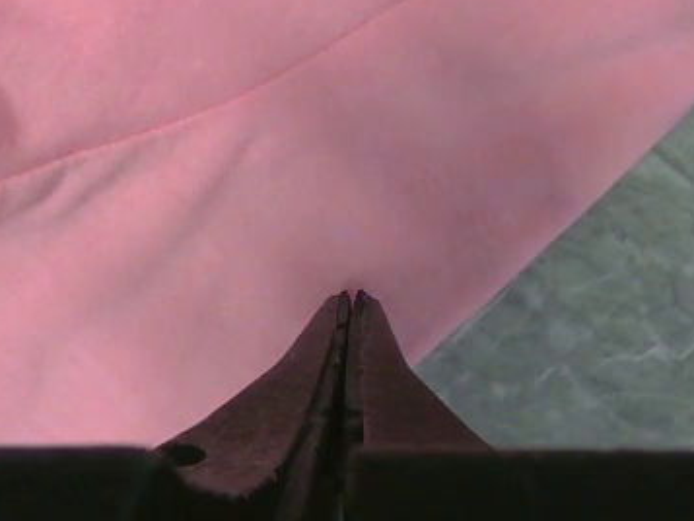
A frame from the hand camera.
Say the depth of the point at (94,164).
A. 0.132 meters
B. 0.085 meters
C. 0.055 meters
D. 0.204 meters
A. 0.132 meters
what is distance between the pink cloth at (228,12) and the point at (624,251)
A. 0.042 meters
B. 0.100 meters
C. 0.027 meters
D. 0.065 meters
B. 0.100 meters
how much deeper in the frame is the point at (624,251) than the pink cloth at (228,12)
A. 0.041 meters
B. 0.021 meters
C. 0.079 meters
A. 0.041 meters
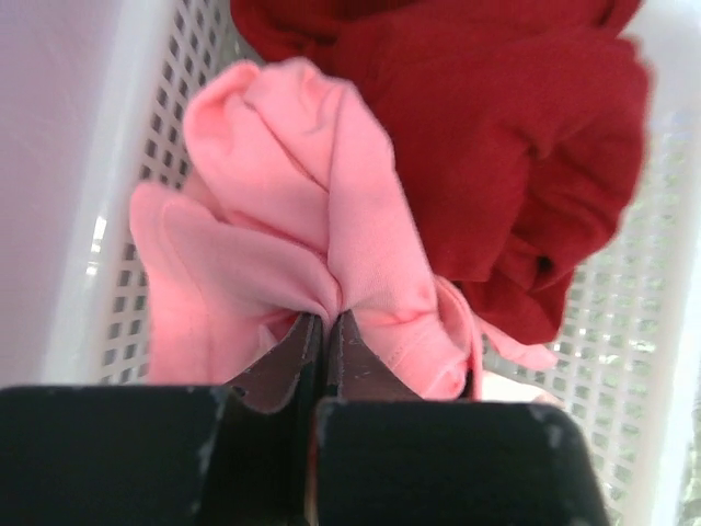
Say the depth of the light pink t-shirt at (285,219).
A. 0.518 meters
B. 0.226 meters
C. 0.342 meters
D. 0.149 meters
D. 0.149 meters
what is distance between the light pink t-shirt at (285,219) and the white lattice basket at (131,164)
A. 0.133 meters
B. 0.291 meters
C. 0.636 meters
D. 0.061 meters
D. 0.061 meters
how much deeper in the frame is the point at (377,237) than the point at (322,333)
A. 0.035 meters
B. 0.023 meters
B. 0.023 meters
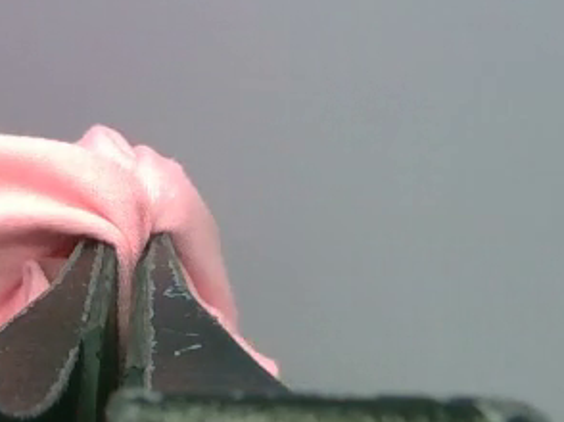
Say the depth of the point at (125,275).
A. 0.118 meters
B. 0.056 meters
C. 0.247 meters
A. 0.118 meters
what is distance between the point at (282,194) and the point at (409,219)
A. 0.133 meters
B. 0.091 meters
B. 0.091 meters
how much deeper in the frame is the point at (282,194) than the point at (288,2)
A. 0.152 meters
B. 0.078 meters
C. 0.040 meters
B. 0.078 meters
